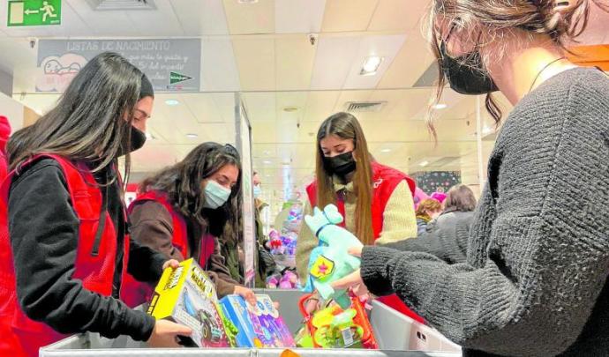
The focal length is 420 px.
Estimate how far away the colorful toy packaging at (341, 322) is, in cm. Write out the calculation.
Opposite edges: (295, 338), (376, 342)
True span: about 20.4 cm
Span in the image = sqrt((376 - 295)^2 + (342 - 338)^2) = 81 px
Distance from the camera = focal length * true span / span in the image = 420 * 20.4 / 81 = 105.8 cm
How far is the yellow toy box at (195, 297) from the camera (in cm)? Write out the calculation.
Opposite edges: (190, 258), (189, 347)
True span: about 20.7 cm
Span in the image = sqrt((190 - 189)^2 + (347 - 258)^2) = 89 px
Distance from the camera = focal length * true span / span in the image = 420 * 20.7 / 89 = 97.7 cm
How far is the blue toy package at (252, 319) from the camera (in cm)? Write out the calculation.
Opposite edges: (220, 299), (295, 345)
True span: about 24.4 cm
Span in the image = sqrt((295 - 220)^2 + (345 - 299)^2) = 88 px
Distance from the camera = focal length * true span / span in the image = 420 * 24.4 / 88 = 116.5 cm
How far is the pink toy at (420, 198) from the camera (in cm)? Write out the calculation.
Opposite edges: (414, 208), (429, 196)
True span: about 21.1 cm
Span in the image = sqrt((429 - 414)^2 + (208 - 196)^2) = 19 px
Distance from the camera = focal length * true span / span in the image = 420 * 21.1 / 19 = 466.4 cm
